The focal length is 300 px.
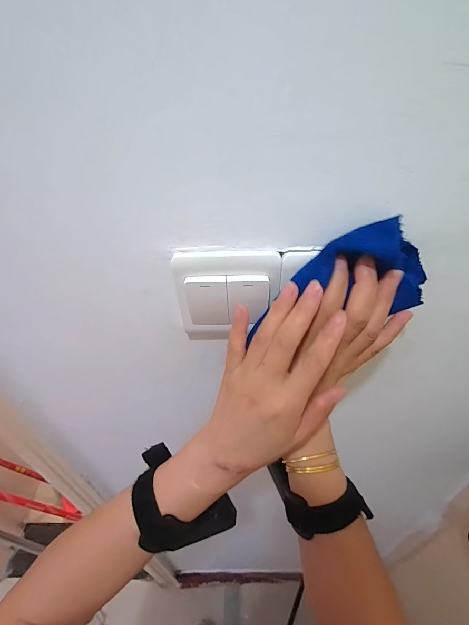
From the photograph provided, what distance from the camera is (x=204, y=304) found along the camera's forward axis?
25.3cm

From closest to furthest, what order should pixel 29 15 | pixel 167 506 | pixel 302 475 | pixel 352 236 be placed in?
pixel 352 236, pixel 167 506, pixel 302 475, pixel 29 15

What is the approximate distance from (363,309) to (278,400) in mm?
88

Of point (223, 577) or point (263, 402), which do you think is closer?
point (263, 402)

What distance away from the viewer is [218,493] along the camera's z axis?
236 mm

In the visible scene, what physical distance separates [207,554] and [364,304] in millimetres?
1203

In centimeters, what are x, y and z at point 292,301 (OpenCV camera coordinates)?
(4.1, -0.8, 21.0)

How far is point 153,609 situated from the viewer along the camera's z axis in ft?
3.465

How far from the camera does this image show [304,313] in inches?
7.97

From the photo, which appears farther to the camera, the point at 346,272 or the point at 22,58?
the point at 22,58

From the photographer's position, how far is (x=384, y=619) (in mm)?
226

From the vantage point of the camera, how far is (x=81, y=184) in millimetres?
561

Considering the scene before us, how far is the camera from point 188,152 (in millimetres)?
691

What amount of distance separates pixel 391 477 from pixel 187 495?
52.8cm

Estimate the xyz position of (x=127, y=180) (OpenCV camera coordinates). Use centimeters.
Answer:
(-22.2, -27.5, 62.0)

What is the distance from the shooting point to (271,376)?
0.688 feet

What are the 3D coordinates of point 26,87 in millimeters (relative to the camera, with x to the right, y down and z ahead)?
(-292, -315, 417)

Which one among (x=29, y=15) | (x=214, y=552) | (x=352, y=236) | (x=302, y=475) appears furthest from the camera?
(x=214, y=552)

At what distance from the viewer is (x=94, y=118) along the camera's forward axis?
53.0 centimetres

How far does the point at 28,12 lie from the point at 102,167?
8.80 inches

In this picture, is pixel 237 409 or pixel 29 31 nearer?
pixel 237 409

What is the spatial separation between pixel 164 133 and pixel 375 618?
0.789 meters

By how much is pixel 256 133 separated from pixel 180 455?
28.51 inches
